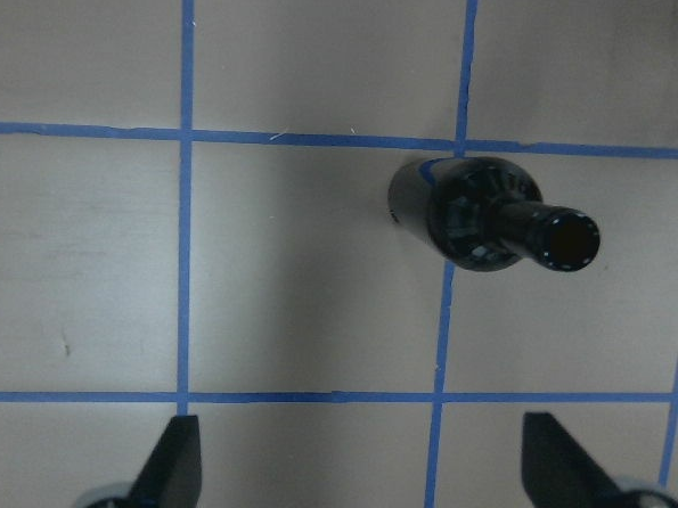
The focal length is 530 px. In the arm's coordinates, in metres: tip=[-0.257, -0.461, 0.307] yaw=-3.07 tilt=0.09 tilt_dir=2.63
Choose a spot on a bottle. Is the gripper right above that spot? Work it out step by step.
Bottle: at (479, 209)
Going straight down, the gripper lands at: (302, 245)
Gap right in the image: about 0.092 m
Gap up in the image: about 0.050 m
Image right, in the arm's axes = (cos(yaw), sin(yaw)) = (cos(-3.07), sin(-3.07)) = (-0.997, -0.072)
Image up, in the arm's axes = (-sin(yaw), cos(yaw)) = (0.072, -0.997)
Move = gap right * image right + gap up * image up = 0.092 * (-0.997, -0.072) + 0.050 * (0.072, -0.997) = (-0.088, -0.056) m
Goal = tip + move = (-0.257, -0.461) + (-0.088, -0.056) = (-0.345, -0.517) m
Distance to move = sqrt((-0.088)^2 + (-0.056)^2) = 0.104 m
Lined up (within 0.02 m)? 0.104 >= 0.02, so no
